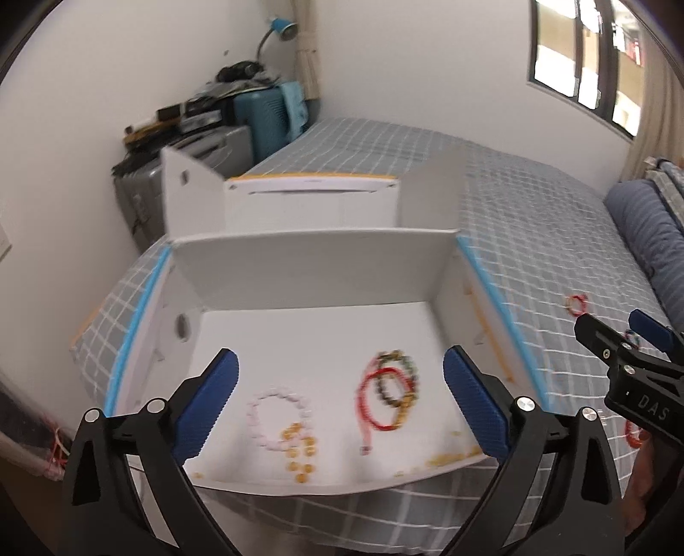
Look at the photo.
Operator: Am I right that pixel (347,224) is closer to the camera than the open white cardboard box at (312,265), or not? True or false?
Robot: false
Operator: How far does pixel (524,381) lie from the point of view of this shot (inches)?
Robot: 6.6
Operator: I need to know which is nearer the camera, pixel (358,66) or pixel (543,402).
Robot: pixel (543,402)
Operator: Pixel (344,255) is how far from the camera (inches)?
Robot: 11.4
Operator: please estimate depth for pixel (396,308)
Give it in inches.
Robot: 13.8
